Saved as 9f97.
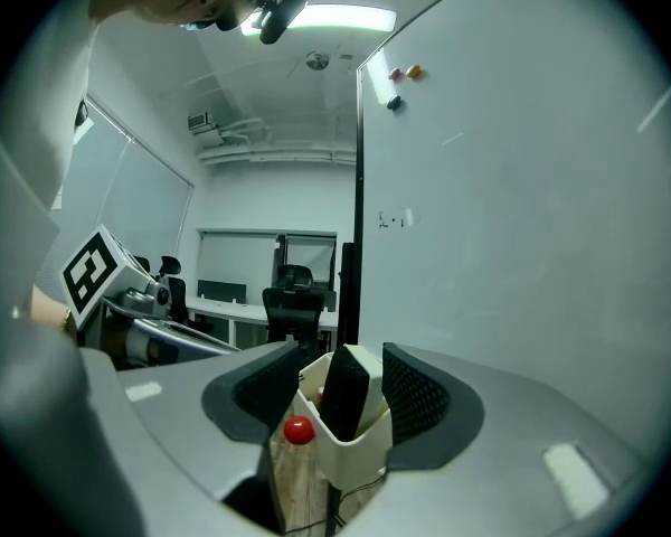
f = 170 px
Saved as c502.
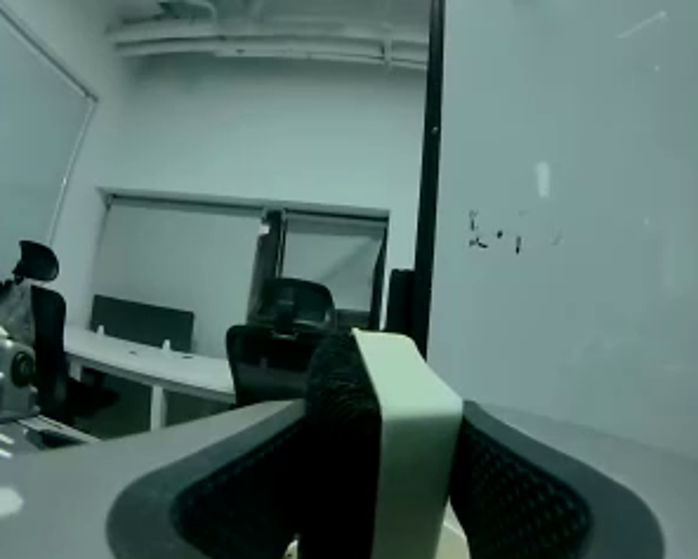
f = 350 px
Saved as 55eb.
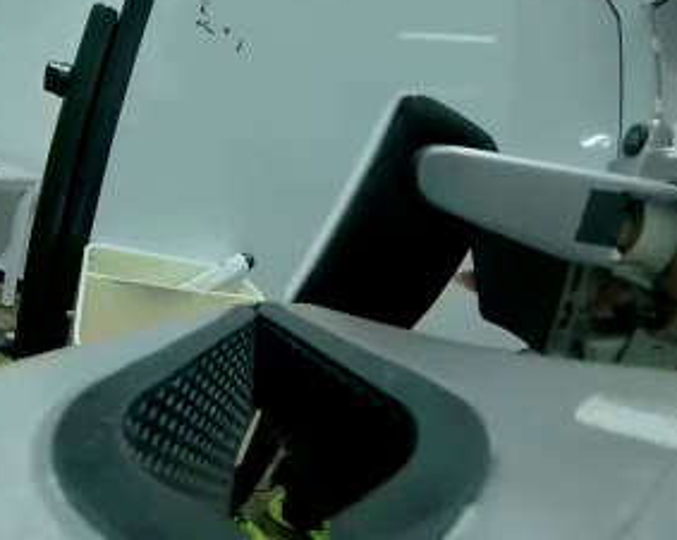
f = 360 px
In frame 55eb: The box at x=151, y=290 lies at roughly 0.2 m from the camera.
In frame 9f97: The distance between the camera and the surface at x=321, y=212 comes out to 2.3 m.
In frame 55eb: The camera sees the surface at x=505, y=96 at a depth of 0.5 m.
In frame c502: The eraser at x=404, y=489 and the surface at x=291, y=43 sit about 2.6 m from each other.
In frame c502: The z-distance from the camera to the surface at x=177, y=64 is 2.5 m.
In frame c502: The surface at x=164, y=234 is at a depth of 2.5 m.
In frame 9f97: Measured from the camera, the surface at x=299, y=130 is 2.1 m away.
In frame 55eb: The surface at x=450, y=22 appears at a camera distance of 0.4 m.
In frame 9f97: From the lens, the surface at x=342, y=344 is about 0.3 m away.
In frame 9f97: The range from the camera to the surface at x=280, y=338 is 1.4 m.
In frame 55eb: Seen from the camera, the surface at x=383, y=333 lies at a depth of 0.1 m.
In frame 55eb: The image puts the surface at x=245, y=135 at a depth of 0.3 m.
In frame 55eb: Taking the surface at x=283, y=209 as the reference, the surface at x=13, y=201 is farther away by 1.3 m.
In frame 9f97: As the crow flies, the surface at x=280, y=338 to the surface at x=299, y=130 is 2.8 m.
